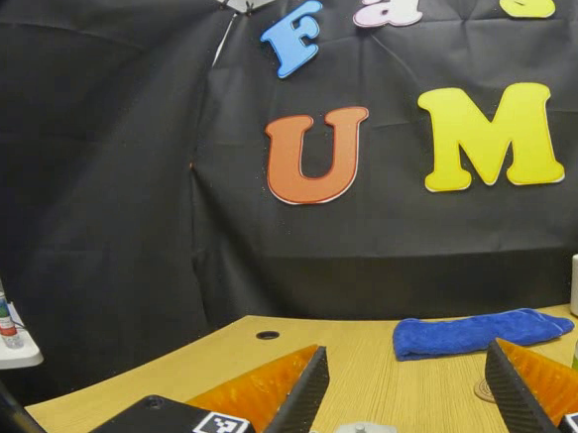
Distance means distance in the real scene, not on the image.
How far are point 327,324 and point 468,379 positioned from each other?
0.427m

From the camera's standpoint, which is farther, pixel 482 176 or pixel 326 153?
pixel 326 153

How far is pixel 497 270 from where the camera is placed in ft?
1.922

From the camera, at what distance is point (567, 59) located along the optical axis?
49.1 centimetres

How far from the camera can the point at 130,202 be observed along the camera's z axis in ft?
2.875

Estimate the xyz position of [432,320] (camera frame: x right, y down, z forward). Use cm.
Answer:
(32.3, 28.6, 65.6)

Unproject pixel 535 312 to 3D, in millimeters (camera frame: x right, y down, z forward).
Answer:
(483, 235, 472)

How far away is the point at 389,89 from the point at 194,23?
0.900 meters

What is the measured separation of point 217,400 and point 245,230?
0.854 meters

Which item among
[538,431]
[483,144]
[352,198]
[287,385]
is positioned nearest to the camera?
[538,431]

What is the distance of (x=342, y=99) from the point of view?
863mm

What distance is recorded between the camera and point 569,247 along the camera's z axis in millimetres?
493

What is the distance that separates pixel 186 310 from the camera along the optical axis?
37.26 inches

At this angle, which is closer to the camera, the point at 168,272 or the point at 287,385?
the point at 287,385

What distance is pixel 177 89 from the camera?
101.2 cm

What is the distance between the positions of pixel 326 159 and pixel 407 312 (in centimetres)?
50.6

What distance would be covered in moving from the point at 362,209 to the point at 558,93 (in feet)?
2.033

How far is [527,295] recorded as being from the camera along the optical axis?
548 millimetres

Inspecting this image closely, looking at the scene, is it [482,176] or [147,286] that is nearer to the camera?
[482,176]

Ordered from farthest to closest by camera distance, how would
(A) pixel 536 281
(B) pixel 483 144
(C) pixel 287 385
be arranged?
(B) pixel 483 144 > (A) pixel 536 281 > (C) pixel 287 385

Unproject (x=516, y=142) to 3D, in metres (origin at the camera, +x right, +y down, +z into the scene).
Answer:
(0.510, -0.206, 0.576)

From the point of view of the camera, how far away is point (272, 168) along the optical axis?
0.938m

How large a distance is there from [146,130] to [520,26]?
118.6 cm
